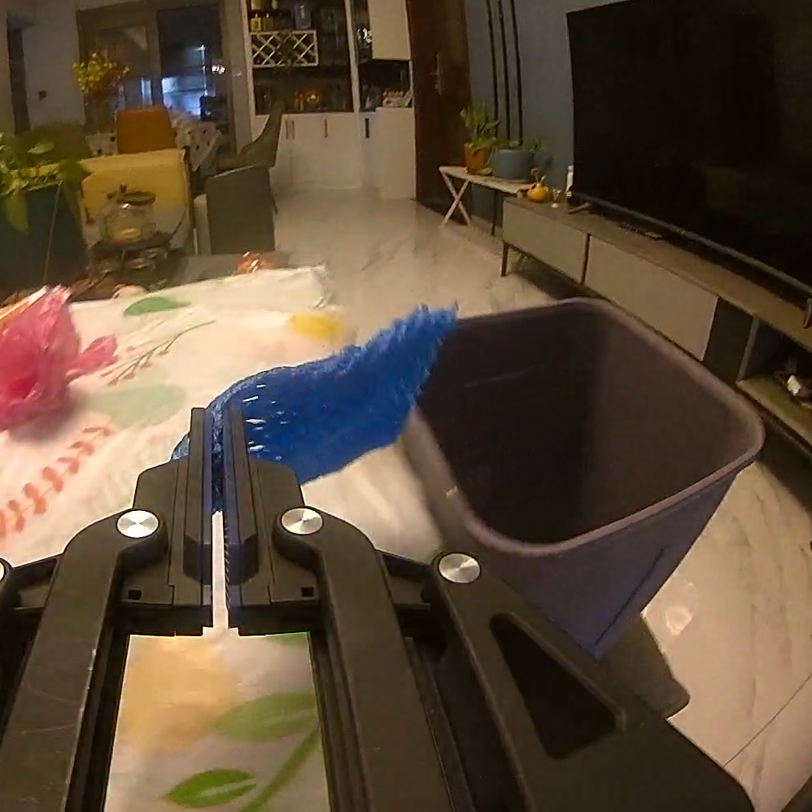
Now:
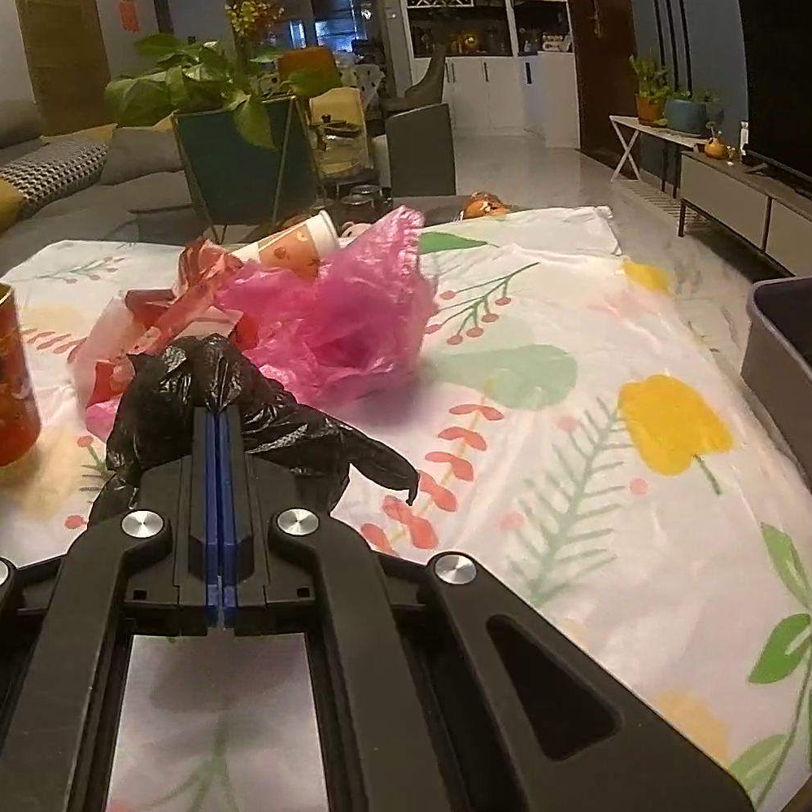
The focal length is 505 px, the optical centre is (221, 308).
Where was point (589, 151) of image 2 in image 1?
[424, 200]
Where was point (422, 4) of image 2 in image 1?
[267, 63]
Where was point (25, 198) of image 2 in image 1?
out of view
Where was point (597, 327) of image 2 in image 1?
[228, 370]
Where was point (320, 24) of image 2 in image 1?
[168, 80]
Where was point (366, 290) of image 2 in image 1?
[27, 348]
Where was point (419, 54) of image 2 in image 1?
[260, 112]
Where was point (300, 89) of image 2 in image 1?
[68, 174]
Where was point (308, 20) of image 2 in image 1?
[156, 78]
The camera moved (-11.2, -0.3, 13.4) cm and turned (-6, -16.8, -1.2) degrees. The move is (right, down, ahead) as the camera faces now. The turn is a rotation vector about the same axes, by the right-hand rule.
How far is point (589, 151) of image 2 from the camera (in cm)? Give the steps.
Match in image 1: (424, 200)
Lens distortion: too large to triangulate
Estimated depth ~ 312.5 cm
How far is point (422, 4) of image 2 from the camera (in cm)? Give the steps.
Match in image 1: (267, 63)
Lens distortion: too large to triangulate
Estimated depth ~ 380.3 cm
